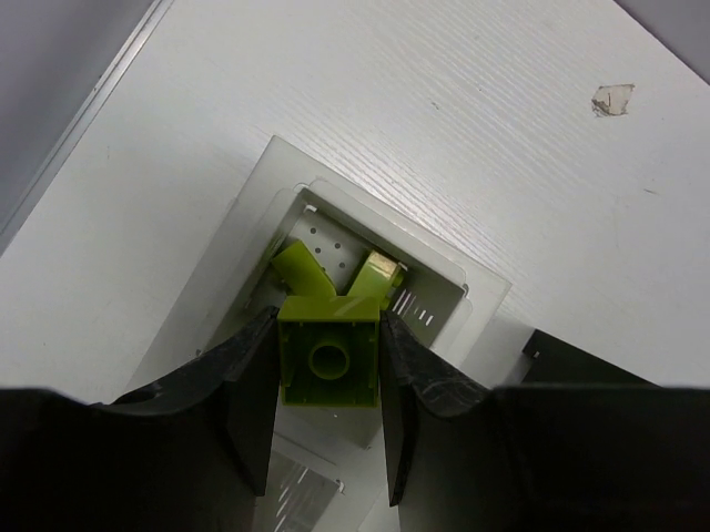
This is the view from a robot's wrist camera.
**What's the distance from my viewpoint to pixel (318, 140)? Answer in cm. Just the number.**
28.5

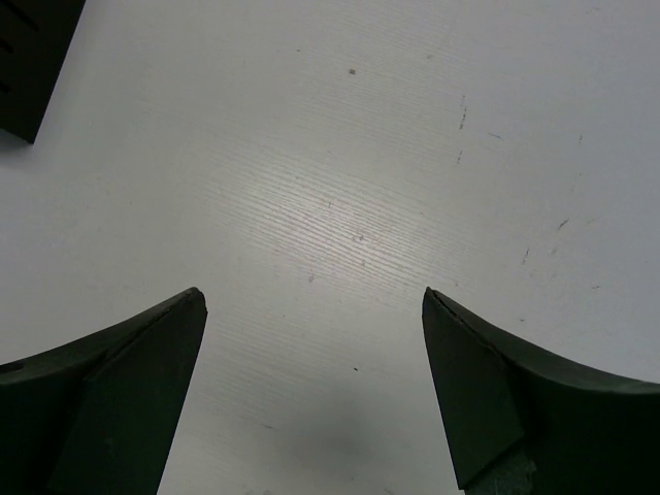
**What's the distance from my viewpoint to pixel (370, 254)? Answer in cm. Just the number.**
35.4

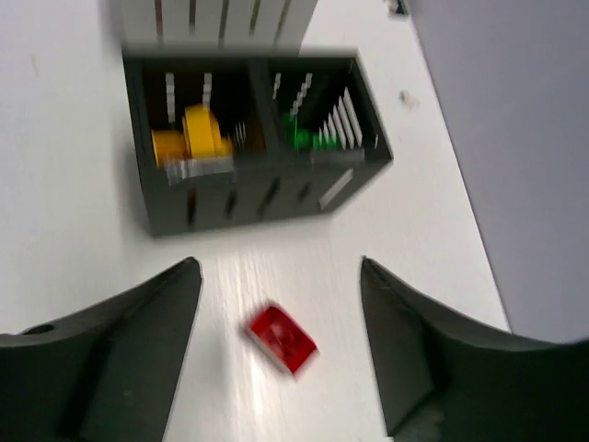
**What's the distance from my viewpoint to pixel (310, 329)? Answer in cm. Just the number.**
35.6

